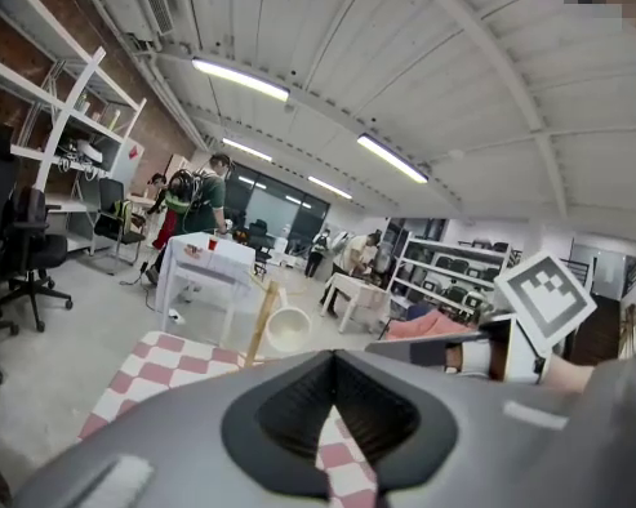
Prompt: distance camera the spot at x=477, y=115
I need it in cm. Just the number.
Response: 132

Prompt: If I'm looking through this camera, how far away is the spot at x=297, y=243 in cm? Just the number.
Response: 526

Prompt: For this image, is the camera closer to the table at x=205, y=270 or not, when compared with the spot at x=441, y=266? True or false?
Response: True

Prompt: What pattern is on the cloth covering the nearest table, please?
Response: A red and white check

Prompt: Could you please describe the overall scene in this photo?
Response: The photo shows a large indoor workspace with a pale ceiling, long bright lights, shelving and office chairs. Several people are standing around tables in the background. A gripper is in the foreground, above a table with a patterned cloth.

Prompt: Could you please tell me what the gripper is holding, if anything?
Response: The gripper does not appear to be holding anything.

Prompt: Give me the depth of the spot at x=432, y=328. I need it in cm. Just the number.
Response: 193

